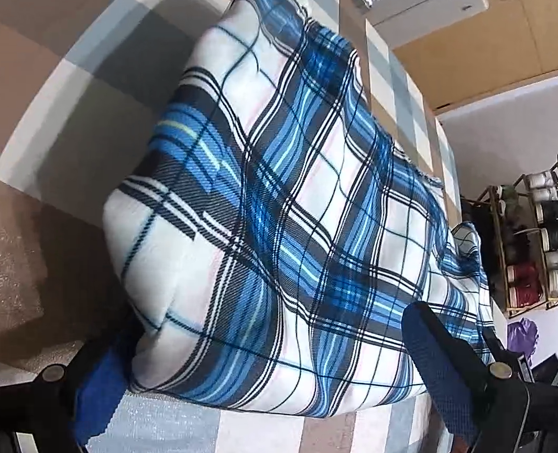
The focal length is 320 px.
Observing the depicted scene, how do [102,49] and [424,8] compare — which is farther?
[424,8]

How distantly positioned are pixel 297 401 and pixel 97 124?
158mm

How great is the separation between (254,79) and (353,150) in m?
0.094

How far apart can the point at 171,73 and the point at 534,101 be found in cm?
233.3

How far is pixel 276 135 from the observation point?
15.4 centimetres

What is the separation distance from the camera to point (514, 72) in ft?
5.103

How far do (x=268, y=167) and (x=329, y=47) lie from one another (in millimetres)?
103

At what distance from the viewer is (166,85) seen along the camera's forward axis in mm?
161

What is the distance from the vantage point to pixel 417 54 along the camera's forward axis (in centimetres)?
171.3

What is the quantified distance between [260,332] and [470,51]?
217.5 centimetres

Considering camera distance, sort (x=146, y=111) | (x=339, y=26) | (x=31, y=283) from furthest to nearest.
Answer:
(x=339, y=26)
(x=146, y=111)
(x=31, y=283)

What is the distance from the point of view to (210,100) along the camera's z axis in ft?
0.371

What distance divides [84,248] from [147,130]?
2.63 inches

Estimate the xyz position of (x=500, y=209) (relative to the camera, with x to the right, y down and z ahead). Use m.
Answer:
(1.096, -0.072, 1.353)

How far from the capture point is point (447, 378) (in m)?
0.082

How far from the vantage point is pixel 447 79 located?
181.3 centimetres

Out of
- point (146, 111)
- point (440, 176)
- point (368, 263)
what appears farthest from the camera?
point (440, 176)

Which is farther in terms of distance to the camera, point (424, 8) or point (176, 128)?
point (424, 8)

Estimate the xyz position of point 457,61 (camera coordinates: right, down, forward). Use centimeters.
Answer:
(114.0, -103.4, 166.1)

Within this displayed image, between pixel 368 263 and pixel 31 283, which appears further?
pixel 368 263

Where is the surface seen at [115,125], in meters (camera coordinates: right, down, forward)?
(-0.077, -0.047, 0.136)

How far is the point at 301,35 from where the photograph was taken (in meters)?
0.174

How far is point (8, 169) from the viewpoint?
9.6 cm
